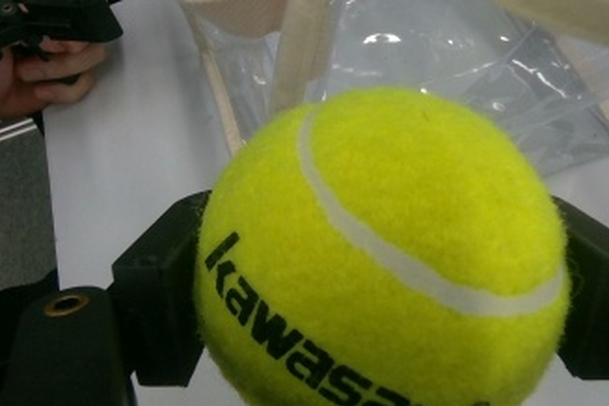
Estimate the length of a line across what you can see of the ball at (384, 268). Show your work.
Real span: about 6.3 cm
Endpoints: (196, 268), (567, 268)
Span in pixels = 567 - 196 = 371 px
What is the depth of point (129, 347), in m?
0.076
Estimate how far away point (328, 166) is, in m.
0.060
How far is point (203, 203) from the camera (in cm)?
9.6
